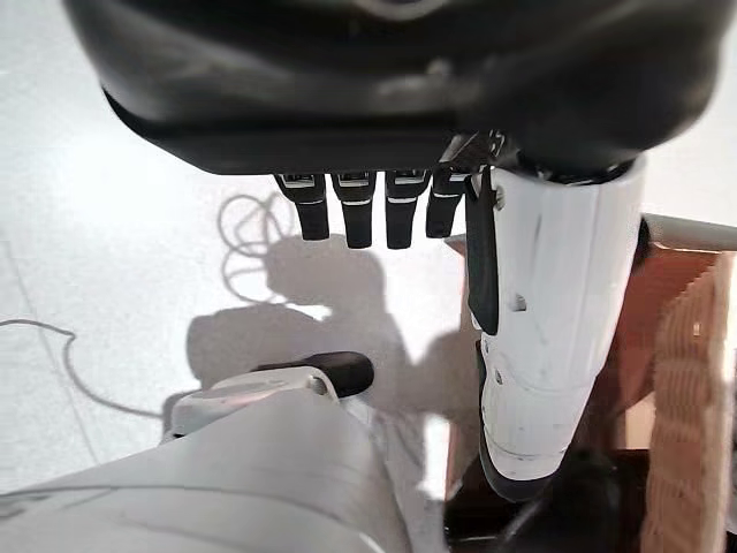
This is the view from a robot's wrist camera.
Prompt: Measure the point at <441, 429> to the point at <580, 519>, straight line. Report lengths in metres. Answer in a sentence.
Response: My estimate is 0.280 m.

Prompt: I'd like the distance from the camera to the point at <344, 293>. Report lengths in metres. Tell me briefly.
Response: Roughly 0.558 m.

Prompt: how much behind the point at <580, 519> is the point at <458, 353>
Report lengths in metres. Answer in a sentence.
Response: I'd say 0.288 m.

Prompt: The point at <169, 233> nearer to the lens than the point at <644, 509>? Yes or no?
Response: No.

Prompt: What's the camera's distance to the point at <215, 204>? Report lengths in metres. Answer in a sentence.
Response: I'd say 0.534 m.

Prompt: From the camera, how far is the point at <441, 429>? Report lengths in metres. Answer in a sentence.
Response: It's 0.577 m away.

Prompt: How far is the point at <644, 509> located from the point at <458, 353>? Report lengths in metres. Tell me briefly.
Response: About 0.339 m apart.

